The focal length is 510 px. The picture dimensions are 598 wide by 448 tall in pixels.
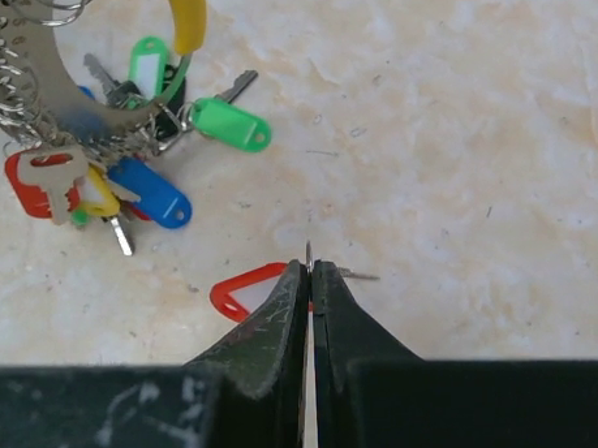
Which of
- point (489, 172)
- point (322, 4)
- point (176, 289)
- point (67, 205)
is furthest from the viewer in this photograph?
point (322, 4)

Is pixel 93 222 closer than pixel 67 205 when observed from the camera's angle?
No

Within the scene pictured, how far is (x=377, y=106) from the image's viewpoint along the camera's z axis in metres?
0.310

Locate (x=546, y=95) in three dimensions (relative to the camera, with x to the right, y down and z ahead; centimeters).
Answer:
(16.0, -8.3, 31.6)

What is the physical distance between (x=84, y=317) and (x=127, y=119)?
10.8 centimetres

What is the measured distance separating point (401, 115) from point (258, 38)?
0.102 m

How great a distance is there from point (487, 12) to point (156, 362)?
0.299 meters

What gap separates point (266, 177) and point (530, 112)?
0.173m

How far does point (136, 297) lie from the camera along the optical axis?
27.8cm

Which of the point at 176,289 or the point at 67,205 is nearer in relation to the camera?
the point at 67,205

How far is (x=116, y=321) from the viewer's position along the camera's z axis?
274 millimetres

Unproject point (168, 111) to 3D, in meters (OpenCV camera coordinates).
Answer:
(-0.075, -0.065, 0.295)

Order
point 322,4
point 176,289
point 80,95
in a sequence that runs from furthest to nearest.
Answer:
point 322,4
point 176,289
point 80,95

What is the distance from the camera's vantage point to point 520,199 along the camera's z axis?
0.299 meters

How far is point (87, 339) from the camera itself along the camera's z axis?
27.2 cm

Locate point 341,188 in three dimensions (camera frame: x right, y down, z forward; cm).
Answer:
(2.5, -2.1, 29.7)

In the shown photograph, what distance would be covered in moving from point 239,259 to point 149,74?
0.120 meters

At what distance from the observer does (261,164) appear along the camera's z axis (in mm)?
298

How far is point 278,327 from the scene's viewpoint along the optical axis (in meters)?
0.095

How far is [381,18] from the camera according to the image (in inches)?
12.80

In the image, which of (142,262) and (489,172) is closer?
(142,262)

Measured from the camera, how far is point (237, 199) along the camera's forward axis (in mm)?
293

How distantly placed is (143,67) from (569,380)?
306 mm
